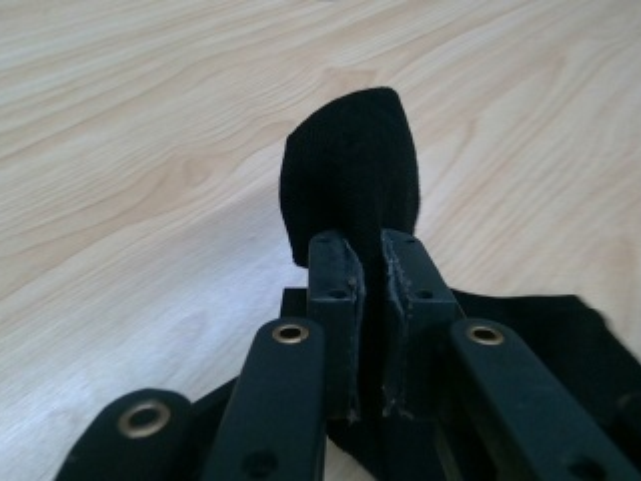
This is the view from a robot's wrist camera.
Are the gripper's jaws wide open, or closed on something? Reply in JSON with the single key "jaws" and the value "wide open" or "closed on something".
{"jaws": "closed on something"}
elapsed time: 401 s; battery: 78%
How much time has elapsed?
401 s
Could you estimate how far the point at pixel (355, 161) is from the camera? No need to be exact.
about 100mm
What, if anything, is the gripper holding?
The gripper is holding a piece of black fabric between its jaws.
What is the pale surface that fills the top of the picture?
A light wood-grain surface
